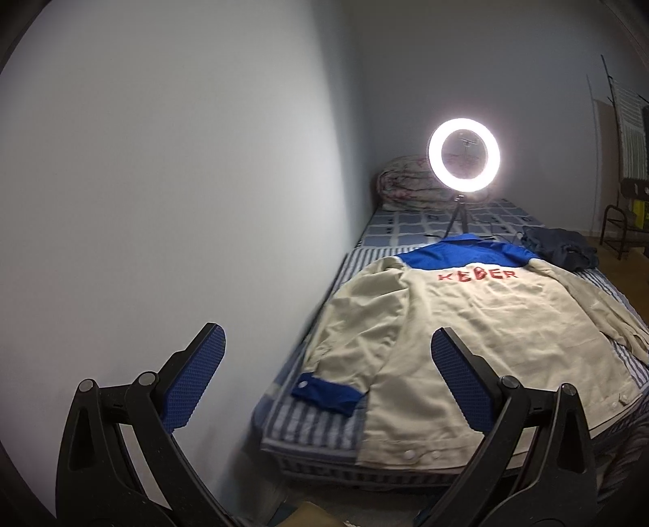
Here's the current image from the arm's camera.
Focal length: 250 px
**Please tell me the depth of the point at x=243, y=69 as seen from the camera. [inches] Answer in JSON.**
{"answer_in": 13.7}

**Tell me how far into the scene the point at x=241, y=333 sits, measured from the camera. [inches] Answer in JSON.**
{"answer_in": 15.4}

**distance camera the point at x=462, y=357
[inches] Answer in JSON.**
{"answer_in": 3.2}

